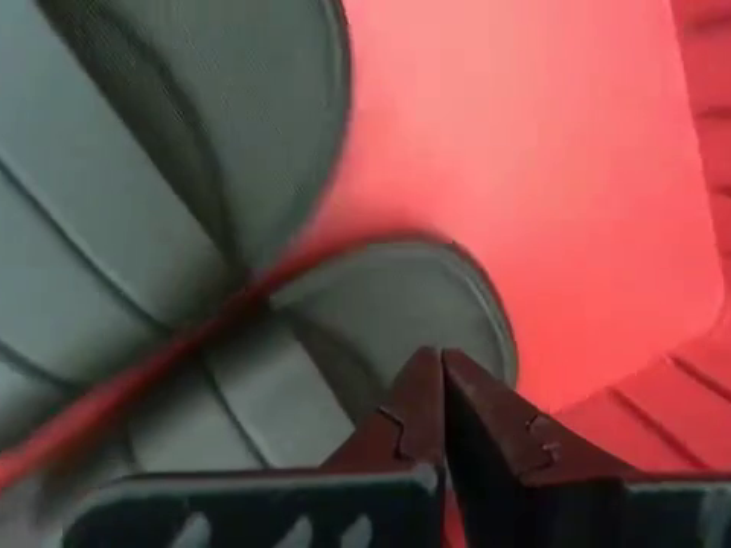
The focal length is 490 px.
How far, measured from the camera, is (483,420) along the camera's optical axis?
0.07m

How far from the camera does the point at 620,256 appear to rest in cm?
19.3

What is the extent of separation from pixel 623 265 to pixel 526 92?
8.2 cm

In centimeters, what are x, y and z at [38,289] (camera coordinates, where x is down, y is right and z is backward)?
(0.4, -8.0, -12.5)

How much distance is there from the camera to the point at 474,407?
0.08m

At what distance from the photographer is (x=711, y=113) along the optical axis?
168 millimetres

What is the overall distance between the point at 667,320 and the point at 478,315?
0.311 feet

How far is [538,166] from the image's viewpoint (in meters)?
0.18

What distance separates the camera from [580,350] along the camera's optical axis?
0.20 metres

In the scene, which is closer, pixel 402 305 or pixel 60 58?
pixel 60 58

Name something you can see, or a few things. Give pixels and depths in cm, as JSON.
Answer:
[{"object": "slides", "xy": [118, 198], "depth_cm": 12.7}]

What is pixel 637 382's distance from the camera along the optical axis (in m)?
0.21

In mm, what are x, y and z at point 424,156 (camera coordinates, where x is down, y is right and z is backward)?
(-40, 20, -168)

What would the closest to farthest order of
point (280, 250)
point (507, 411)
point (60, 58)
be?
point (507, 411) < point (60, 58) < point (280, 250)

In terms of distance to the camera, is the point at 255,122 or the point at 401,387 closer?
the point at 401,387

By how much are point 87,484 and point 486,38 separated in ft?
0.61

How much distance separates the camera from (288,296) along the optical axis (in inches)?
6.46
